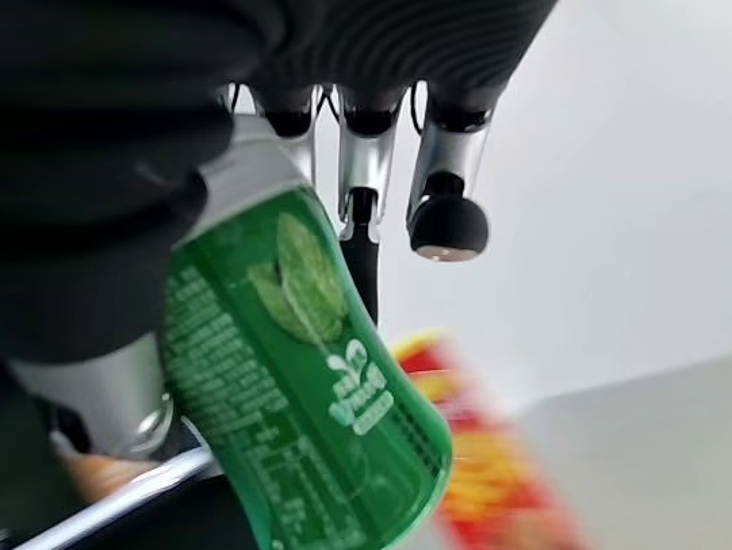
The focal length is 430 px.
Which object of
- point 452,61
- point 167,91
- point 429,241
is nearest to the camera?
point 167,91

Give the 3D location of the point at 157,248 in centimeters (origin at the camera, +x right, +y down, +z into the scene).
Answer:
(-3.1, -0.4, 6.1)

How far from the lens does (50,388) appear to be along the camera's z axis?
0.064m

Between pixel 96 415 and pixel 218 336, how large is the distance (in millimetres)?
26

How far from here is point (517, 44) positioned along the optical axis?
8.3 centimetres

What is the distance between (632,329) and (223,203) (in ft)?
2.728

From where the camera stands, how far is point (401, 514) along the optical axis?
88mm

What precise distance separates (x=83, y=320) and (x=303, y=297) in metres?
0.040

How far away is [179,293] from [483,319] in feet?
2.415

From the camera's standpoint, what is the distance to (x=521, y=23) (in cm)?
7.7

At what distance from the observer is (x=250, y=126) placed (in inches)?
3.47

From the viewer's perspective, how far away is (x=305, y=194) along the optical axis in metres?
0.088

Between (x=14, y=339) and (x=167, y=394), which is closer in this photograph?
(x=14, y=339)

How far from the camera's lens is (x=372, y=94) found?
0.402ft

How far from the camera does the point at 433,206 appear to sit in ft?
0.411

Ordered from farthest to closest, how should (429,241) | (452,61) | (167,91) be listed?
(429,241) > (452,61) > (167,91)

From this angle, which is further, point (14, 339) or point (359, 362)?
point (359, 362)

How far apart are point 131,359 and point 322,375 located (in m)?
0.037

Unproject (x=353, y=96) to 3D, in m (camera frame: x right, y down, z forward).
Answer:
(-0.004, -0.051, 0.125)

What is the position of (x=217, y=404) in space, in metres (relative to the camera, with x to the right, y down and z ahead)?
(-0.032, 0.028, 0.088)

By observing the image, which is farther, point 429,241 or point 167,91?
point 429,241

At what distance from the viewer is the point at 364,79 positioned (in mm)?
84
